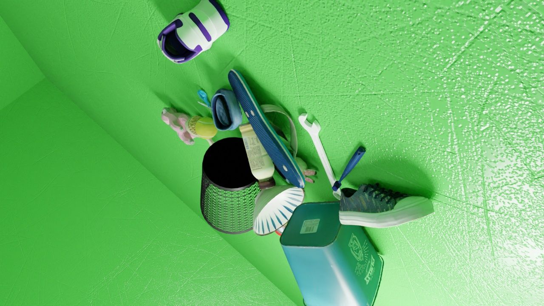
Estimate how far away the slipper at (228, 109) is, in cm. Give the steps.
Opposite edges: (225, 88), (225, 130)
True size parallel to the image plane ≈ 9.8 cm
Size in pixels = 130 − 88 = 42 px
Focal length ≈ 390 px
Depth = focal length × true size ÷ size in pixels = 390 × 9.8 ÷ 42 = 91.0 cm
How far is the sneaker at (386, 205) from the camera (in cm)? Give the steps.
Opposite edges: (339, 203), (434, 210)
True size parallel to the image plane ≈ 18.3 cm
Size in pixels = √((434 − 339)² + (210 − 203)²) = 95 px
Depth = focal length × true size ÷ size in pixels = 390 × 18.3 ÷ 95 = 75.1 cm
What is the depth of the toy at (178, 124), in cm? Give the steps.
Opposite edges: (162, 109), (194, 143)
True size parallel to the image plane ≈ 15.7 cm
Size in pixels = √((194 − 162)² + (143 − 109)²) = 47 px
Depth = focal length × true size ÷ size in pixels = 390 × 15.7 ÷ 47 = 130.3 cm
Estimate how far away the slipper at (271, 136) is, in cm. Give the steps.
Opposite edges: (228, 72), (301, 188)
True size parallel to the image plane ≈ 29.9 cm
Size in pixels = √((301 − 228)² + (188 − 72)²) = 137 px
Depth = focal length × true size ÷ size in pixels = 390 × 29.9 ÷ 137 = 85.1 cm
